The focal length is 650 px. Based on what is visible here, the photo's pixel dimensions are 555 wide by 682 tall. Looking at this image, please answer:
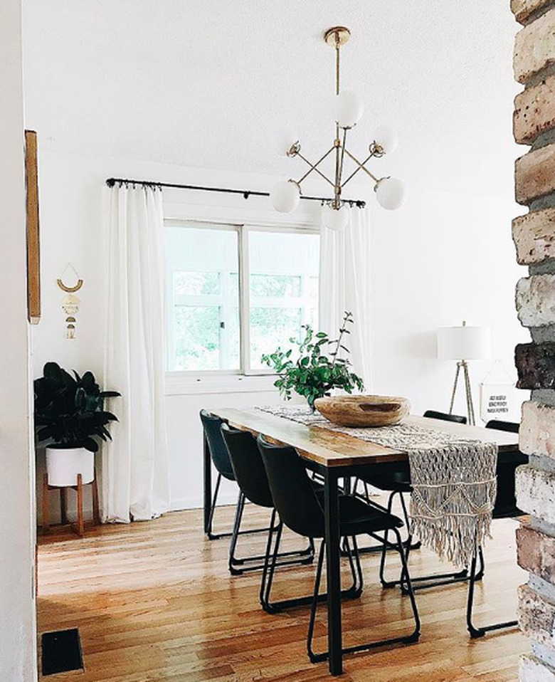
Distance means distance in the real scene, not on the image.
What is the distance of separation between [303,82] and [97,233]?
74.3 inches

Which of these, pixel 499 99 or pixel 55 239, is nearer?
pixel 499 99

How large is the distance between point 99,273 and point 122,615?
241 cm

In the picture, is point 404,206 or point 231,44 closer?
point 231,44

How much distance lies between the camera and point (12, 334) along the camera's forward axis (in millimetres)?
1693

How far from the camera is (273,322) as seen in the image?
5137 mm

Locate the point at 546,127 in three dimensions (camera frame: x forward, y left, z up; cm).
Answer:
(77, -32, 25)

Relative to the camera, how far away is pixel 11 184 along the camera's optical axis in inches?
66.7

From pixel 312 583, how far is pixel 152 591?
0.78 m

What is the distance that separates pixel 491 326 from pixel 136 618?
4.13 metres

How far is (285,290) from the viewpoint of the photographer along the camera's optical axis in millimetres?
5191

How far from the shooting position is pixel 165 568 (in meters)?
3.46

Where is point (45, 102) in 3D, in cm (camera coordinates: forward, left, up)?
(359, 128, 132)

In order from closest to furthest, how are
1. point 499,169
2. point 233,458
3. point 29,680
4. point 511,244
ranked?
point 29,680, point 233,458, point 499,169, point 511,244

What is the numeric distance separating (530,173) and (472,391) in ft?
16.9

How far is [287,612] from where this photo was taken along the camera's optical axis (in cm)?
287

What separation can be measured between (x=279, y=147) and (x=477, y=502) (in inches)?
71.1

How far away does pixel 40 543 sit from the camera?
3945 mm

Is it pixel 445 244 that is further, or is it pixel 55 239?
pixel 445 244

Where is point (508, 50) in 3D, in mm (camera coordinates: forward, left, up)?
(3035, -1079, 1356)

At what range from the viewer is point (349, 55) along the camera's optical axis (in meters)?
3.05

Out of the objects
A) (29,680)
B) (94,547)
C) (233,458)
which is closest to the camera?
(29,680)

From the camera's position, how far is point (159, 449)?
455cm
